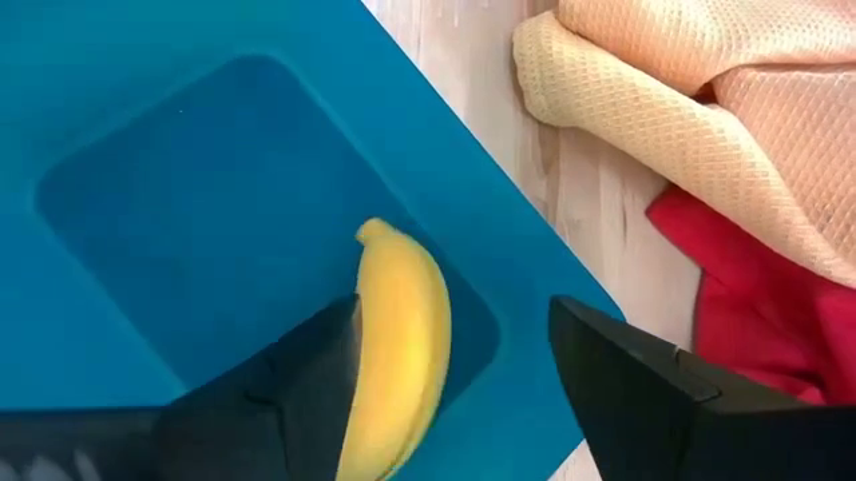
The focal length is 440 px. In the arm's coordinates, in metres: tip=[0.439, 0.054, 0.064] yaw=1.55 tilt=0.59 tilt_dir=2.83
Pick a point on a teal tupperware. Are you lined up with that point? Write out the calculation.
Teal tupperware: pixel (201, 187)
Going straight down, the gripper lands at: (440, 317)
Error right in the picture: about -0.085 m
Error up in the picture: about 0.049 m
Picture right, in the arm's axes = (cos(yaw), sin(yaw)) = (cos(1.55), sin(1.55)) = (0.021, 1.000)
Picture up, in the arm's axes = (-sin(yaw), cos(yaw)) = (-1.000, 0.021)
Move = error right * picture right + error up * picture up = -0.085 * (0.021, 1.000) + 0.049 * (-1.000, 0.021) = (-0.051, -0.084) m
Target = tip + move = (0.439, 0.054) + (-0.051, -0.084) = (0.388, -0.030) m
Distance to move = sqrt((-0.051)^2 + (-0.084)^2) = 0.098 m
Lined up (within 0.02 m)? 0.098 >= 0.02, so no
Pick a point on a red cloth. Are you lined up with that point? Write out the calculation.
Red cloth: pixel (749, 314)
Going straight down, the gripper lands at: (440, 317)
Error right in the picture: about 0.150 m
Error up in the picture: about 0.002 m
Picture right, in the arm's axes = (cos(yaw), sin(yaw)) = (cos(1.55), sin(1.55)) = (0.021, 1.000)
Picture up, in the arm's axes = (-sin(yaw), cos(yaw)) = (-1.000, 0.021)
Move = error right * picture right + error up * picture up = 0.150 * (0.021, 1.000) + 0.002 * (-1.000, 0.021) = (0.001, 0.150) m
Target = tip + move = (0.439, 0.054) + (0.001, 0.150) = (0.440, 0.204) m
Distance to move = sqrt(0.001^2 + 0.150^2) = 0.150 m
Lined up (within 0.02 m)? 0.150 >= 0.02, so no
